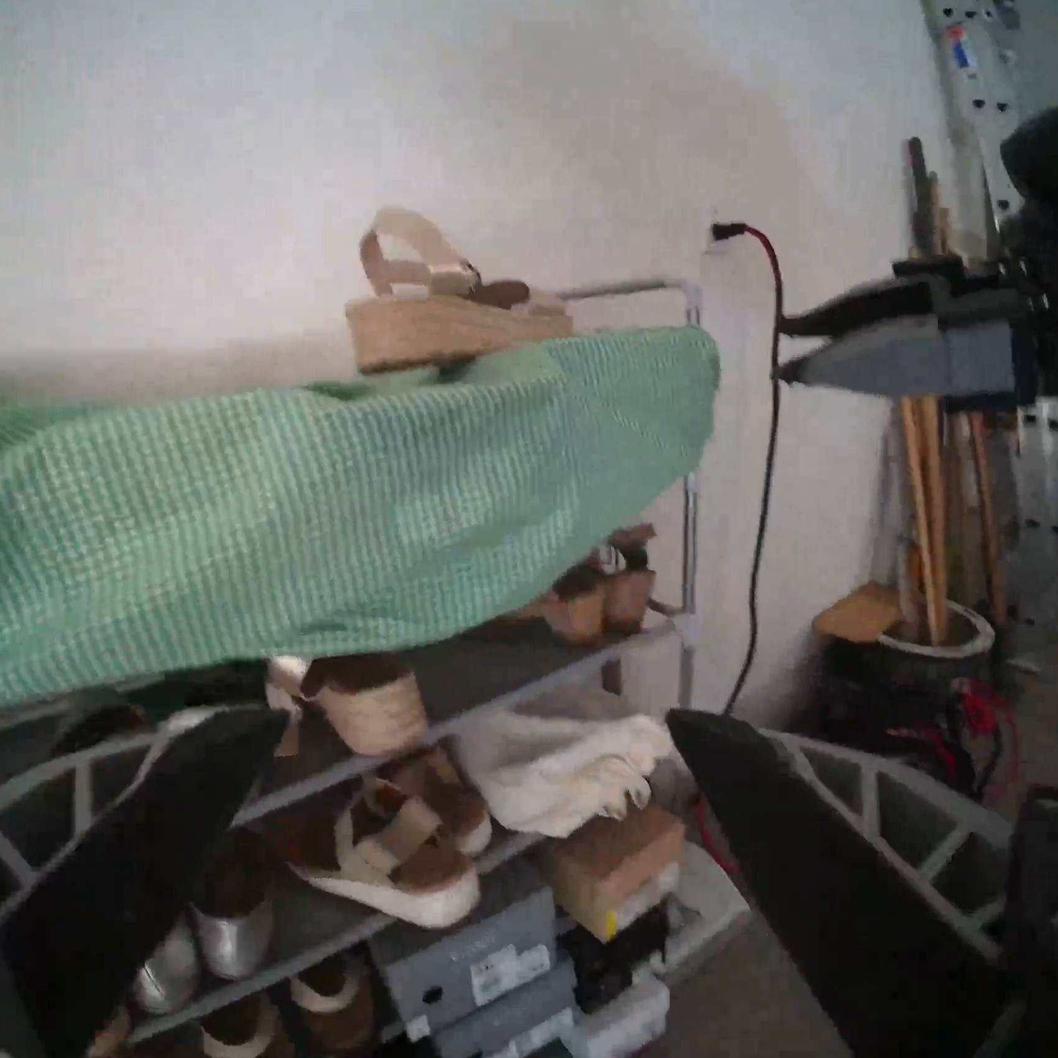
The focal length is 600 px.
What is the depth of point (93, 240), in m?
0.521
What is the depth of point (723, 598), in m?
1.202
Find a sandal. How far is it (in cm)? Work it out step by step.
Location: (385, 852)
Edge pixels: (361, 903), (402, 792)
Size in pixels = sqrt((402 - 361)^2 + (903 - 792)^2) = 118 px
Physical size ≈ 10.4 cm
Depth = focal length * physical size / size in pixels = 600 * 10.4 / 118 = 52.9 cm
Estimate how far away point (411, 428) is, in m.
0.356
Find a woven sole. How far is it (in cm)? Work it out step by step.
Location: (396, 332)
Edge pixels: (456, 297), (464, 359)
Size in pixels = sqrt((464 - 456)^2 + (359 - 297)^2) = 63 px
Physical size ≈ 5.0 cm
Depth = focal length * physical size / size in pixels = 600 * 5.0 / 63 = 47.6 cm
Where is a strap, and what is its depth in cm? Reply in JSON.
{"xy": [440, 272], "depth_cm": 45.6}
